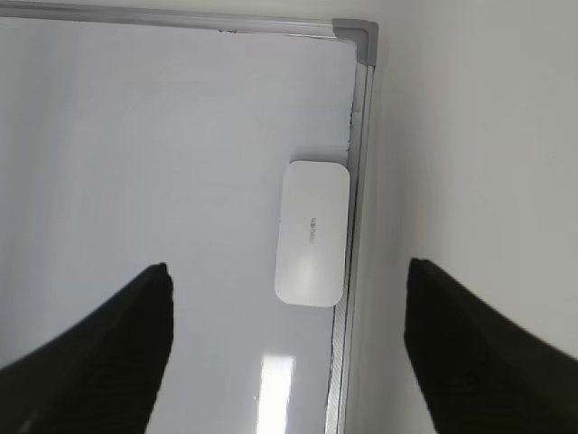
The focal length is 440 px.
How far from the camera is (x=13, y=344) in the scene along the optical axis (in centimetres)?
43.1

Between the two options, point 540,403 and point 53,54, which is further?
point 53,54

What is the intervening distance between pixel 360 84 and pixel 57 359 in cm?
41.2

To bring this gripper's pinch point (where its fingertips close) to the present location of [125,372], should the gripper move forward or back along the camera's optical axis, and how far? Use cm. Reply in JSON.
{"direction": "back", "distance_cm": 3.2}

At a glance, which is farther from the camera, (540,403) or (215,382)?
(215,382)

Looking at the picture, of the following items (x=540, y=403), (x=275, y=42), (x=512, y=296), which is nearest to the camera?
(x=540, y=403)

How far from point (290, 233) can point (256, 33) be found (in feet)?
0.698

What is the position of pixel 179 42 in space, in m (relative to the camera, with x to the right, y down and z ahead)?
(-0.118, -0.167, 0.470)

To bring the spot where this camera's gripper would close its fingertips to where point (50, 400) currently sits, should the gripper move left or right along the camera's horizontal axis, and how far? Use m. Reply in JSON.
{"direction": "left", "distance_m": 0.033}

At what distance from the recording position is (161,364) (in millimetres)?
111

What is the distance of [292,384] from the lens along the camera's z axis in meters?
0.401

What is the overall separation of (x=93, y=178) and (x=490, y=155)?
0.393m

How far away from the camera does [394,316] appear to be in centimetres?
41.1

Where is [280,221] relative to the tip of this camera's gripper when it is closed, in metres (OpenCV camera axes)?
(-0.009, -0.006, 0.308)

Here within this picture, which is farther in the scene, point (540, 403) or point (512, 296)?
point (512, 296)

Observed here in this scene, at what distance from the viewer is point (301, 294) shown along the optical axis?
0.414 meters

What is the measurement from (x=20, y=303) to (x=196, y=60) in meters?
0.299

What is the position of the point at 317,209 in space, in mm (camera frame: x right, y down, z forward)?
(25, 8, 426)

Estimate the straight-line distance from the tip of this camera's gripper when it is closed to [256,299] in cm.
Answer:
30.7

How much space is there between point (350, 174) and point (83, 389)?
377mm

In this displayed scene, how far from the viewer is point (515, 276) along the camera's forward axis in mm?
409

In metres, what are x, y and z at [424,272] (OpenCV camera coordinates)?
(0.033, 0.018, 0.108)

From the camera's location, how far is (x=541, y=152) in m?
0.425

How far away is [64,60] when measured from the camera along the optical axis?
18.77 inches

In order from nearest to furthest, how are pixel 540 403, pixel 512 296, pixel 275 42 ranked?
1. pixel 540 403
2. pixel 512 296
3. pixel 275 42

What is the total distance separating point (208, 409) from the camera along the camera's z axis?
1.330ft

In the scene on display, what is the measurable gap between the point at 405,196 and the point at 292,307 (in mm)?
151
